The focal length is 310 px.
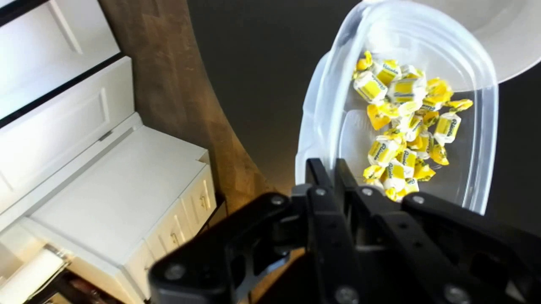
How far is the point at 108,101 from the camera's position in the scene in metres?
1.509

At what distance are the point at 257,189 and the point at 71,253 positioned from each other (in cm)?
92.6

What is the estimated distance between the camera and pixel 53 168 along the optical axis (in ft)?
4.611

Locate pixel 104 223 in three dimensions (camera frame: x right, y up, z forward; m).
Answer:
(-0.755, -0.321, 1.398)

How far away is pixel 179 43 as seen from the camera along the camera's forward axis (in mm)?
1306

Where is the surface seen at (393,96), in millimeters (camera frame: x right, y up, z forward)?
(86, 40, 220)

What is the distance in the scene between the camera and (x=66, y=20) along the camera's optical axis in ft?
3.873

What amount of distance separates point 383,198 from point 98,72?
1.547m

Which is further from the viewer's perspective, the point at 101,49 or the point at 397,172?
the point at 101,49

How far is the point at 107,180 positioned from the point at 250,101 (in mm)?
1275

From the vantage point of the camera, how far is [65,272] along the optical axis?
1.666 meters

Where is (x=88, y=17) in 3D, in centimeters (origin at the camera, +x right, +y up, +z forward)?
(-74.6, 54.9, 126.0)

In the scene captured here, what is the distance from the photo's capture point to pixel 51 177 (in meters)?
1.418

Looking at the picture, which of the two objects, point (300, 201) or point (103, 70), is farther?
point (103, 70)

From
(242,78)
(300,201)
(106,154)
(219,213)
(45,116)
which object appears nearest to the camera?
(300,201)

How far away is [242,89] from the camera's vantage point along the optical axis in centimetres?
53.8

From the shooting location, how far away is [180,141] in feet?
5.710

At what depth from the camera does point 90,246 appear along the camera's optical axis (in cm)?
133.1

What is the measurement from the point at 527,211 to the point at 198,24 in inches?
22.22

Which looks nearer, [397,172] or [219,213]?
[397,172]

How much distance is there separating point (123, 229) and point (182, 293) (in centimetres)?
149.6

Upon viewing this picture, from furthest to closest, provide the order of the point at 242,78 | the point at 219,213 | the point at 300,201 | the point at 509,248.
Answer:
the point at 219,213 > the point at 242,78 > the point at 300,201 > the point at 509,248

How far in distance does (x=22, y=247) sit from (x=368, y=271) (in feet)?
5.958
